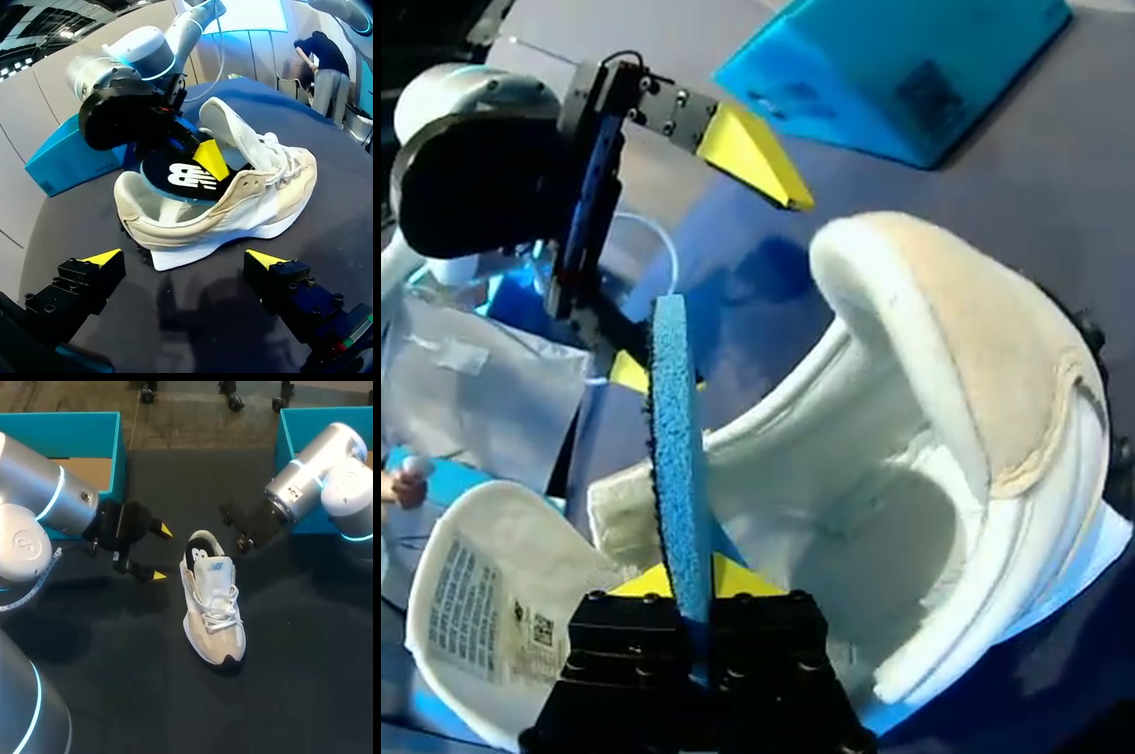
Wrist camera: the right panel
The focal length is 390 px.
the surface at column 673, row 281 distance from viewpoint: 59.5 cm
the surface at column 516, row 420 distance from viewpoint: 70.9 cm
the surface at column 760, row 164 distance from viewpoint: 10.4 cm
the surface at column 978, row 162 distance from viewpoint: 19.8 cm
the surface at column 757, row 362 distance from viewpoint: 30.1 cm
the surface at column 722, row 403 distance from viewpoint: 31.5 cm
